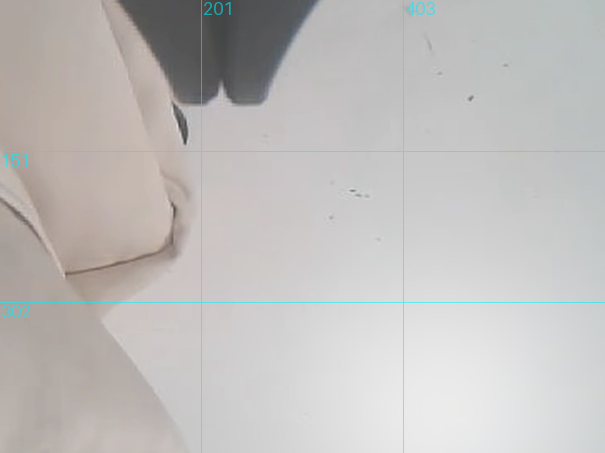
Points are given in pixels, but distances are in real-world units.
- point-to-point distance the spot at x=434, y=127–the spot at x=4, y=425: 21.9cm
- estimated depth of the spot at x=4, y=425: 12.2cm
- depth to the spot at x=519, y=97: 30.3cm
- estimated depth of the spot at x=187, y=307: 36.9cm
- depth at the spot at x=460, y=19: 27.6cm
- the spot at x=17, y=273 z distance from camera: 13.9cm
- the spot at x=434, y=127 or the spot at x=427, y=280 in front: the spot at x=434, y=127
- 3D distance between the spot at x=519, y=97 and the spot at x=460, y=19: 4.3cm
